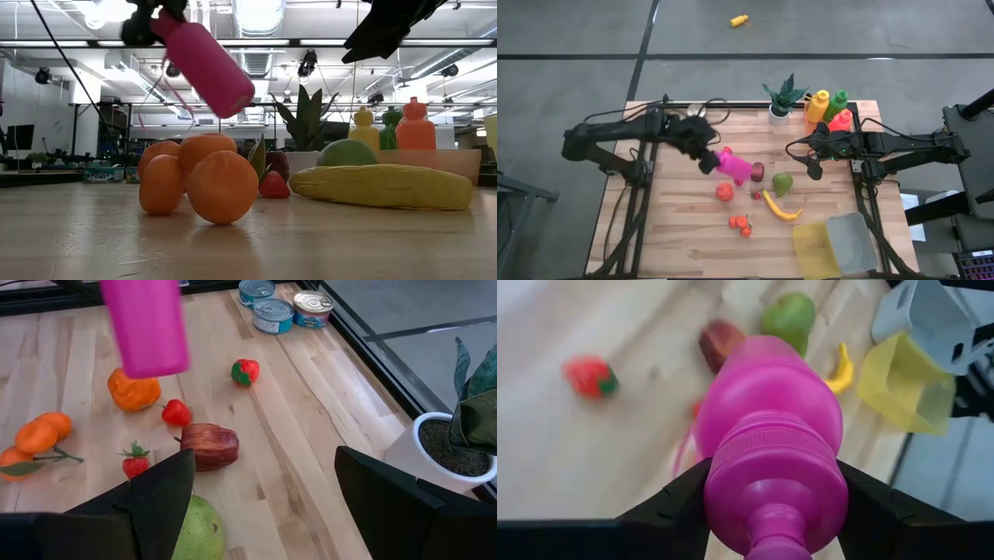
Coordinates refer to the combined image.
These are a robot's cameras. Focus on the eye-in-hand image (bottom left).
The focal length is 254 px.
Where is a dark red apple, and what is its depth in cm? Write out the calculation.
Pixel: (210, 445)
Opposite edges: (180, 447), (238, 447)
Size in the image = 238 - 180 = 58 px
Actual size ≈ 7.1 cm
Depth = focal length · actual size / size in the image = 254 · 7.1 / 58 = 31.1 cm
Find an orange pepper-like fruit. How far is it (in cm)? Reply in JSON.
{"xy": [133, 389], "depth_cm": 35.9}
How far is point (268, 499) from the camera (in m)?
0.325
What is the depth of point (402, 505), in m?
0.069
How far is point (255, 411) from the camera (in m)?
0.408
